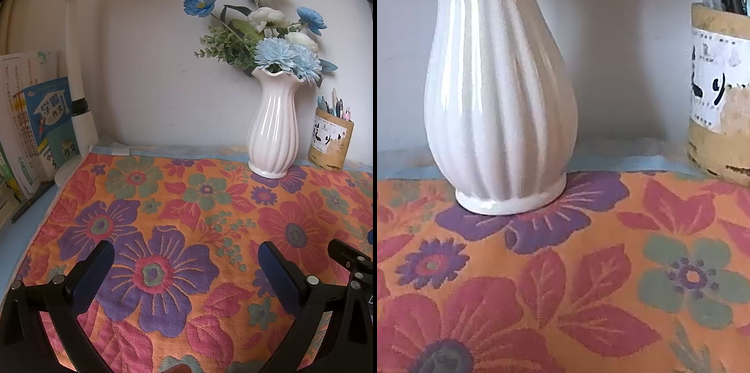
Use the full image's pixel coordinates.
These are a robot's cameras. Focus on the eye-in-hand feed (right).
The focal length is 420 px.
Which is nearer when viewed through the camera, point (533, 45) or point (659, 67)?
point (533, 45)

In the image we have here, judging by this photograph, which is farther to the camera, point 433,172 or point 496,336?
point 433,172

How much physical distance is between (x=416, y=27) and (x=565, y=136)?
7.19 inches

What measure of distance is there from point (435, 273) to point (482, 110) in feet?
0.29

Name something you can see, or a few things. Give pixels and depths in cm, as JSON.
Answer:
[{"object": "flowered cloth", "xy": [556, 312], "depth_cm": 18.3}]

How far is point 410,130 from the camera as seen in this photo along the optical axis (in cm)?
37.5

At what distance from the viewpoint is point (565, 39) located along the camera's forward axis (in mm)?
324

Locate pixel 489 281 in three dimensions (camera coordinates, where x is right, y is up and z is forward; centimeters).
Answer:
(-3.7, -4.7, 20.5)

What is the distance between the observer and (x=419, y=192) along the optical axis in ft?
0.95

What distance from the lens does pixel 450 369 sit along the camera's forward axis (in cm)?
15.9

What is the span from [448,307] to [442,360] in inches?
1.29

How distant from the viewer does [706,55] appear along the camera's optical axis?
0.27 meters

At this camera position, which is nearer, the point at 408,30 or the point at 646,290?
the point at 646,290

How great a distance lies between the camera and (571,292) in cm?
19.4

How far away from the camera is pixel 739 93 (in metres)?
0.25

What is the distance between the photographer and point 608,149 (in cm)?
33.0

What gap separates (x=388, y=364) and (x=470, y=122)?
0.427 ft

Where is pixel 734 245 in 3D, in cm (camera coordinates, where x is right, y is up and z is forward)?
(9.4, -2.9, 21.8)
